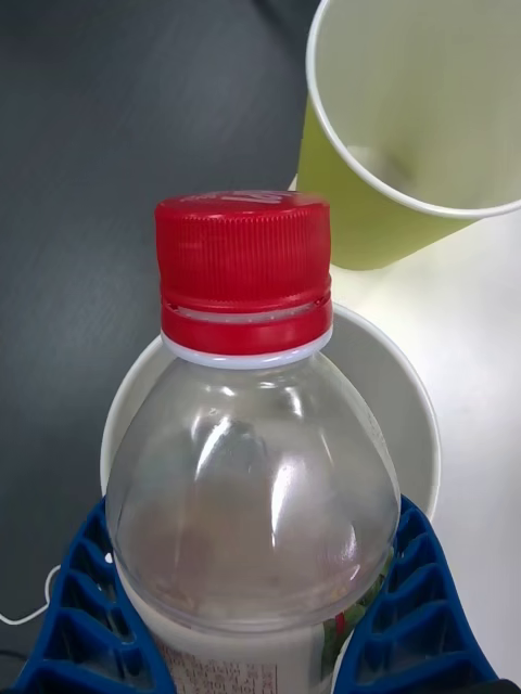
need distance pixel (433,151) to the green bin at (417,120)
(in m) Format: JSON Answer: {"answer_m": 0.03}
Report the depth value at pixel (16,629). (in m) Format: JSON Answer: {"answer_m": 1.16}
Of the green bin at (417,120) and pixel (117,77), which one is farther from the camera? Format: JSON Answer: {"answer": "pixel (117,77)"}
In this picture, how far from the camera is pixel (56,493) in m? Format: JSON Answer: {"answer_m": 1.19}
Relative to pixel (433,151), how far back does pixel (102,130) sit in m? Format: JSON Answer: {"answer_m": 0.84}
